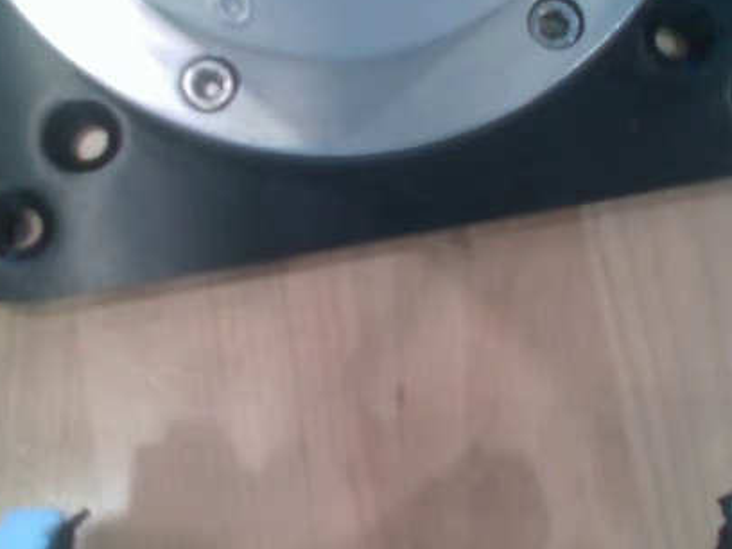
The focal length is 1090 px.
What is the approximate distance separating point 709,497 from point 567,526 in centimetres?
2.3

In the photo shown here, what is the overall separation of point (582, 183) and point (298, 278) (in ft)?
0.161

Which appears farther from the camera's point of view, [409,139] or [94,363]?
[94,363]

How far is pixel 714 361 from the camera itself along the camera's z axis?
0.178m

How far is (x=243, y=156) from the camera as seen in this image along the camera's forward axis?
0.544 ft

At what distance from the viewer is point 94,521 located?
17.9cm

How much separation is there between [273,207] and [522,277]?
0.042 m

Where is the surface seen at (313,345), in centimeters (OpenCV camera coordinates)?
(-0.9, 1.2, 18.0)

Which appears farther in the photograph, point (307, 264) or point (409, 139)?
point (307, 264)

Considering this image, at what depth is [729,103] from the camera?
17.6cm

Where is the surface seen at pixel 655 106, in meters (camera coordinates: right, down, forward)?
(0.046, -0.027, 0.173)

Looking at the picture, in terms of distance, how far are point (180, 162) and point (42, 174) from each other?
0.026 m

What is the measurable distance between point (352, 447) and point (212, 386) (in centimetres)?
2.5

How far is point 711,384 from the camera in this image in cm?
17.7

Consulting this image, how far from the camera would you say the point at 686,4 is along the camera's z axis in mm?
162

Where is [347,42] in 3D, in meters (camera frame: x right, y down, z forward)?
(-0.002, -0.027, 0.128)

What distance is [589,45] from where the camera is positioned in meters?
0.160

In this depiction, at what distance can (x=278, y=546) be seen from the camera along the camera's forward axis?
178 mm

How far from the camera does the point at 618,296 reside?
0.179 meters

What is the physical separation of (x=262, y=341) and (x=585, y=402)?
2.11 inches

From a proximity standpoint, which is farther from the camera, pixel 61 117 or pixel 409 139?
pixel 61 117
